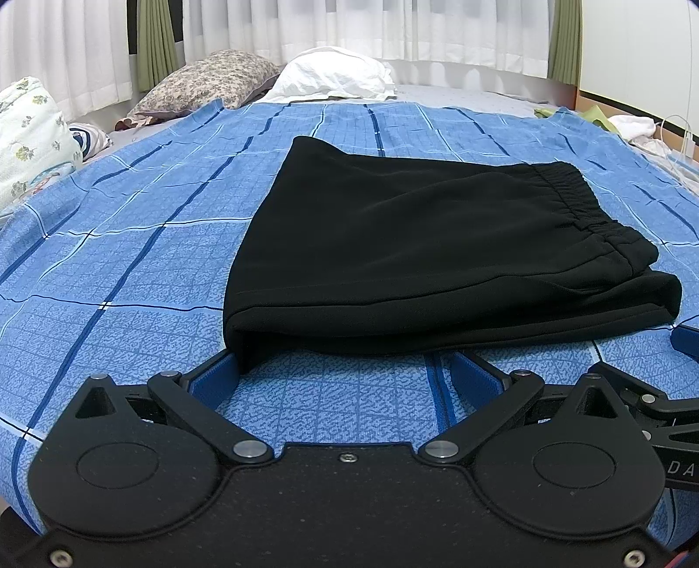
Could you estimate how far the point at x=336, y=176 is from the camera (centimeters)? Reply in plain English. The range from the camera to the point at x=336, y=176 is 27.0 cm.
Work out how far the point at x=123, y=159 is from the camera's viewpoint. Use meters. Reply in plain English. In camera coordinates, the point at x=123, y=159 has a depth of 0.452 m.
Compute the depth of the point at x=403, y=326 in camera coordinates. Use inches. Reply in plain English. Measured from the camera, the point at x=403, y=326 is 5.6 in away.
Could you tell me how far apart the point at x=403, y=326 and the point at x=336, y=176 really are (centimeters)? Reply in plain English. A straight line from the point at x=403, y=326 to the point at x=336, y=176 would be 17.0 cm long.
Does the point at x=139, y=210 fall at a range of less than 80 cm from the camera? Yes.
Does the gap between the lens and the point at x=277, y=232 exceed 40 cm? No.
